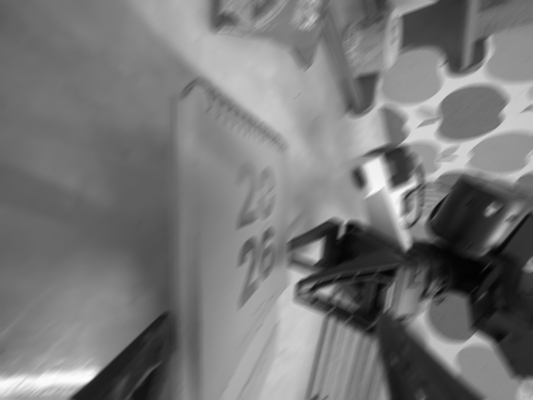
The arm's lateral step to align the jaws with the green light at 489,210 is 0.168 m right.
